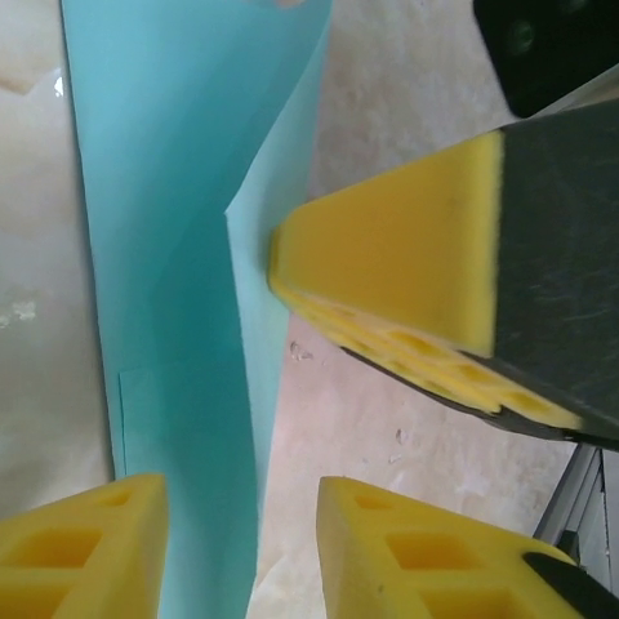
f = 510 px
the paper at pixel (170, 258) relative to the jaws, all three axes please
Left by 0.018 meters, up by 0.029 meters, forward by 0.049 meters
